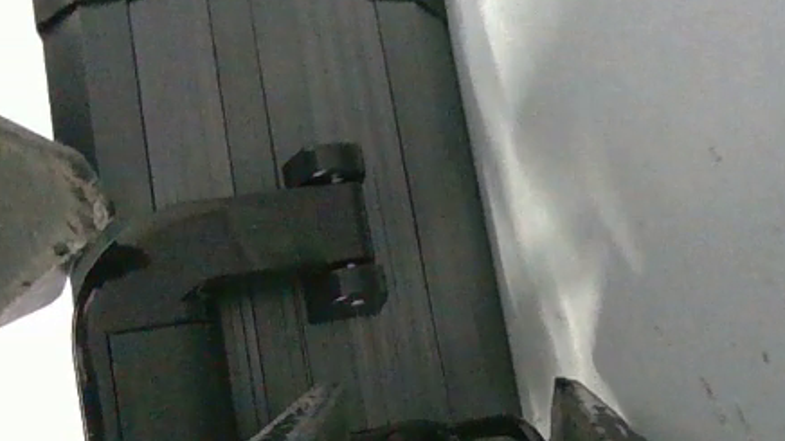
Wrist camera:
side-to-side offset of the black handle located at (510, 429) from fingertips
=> Estimate: 13 mm to the right.
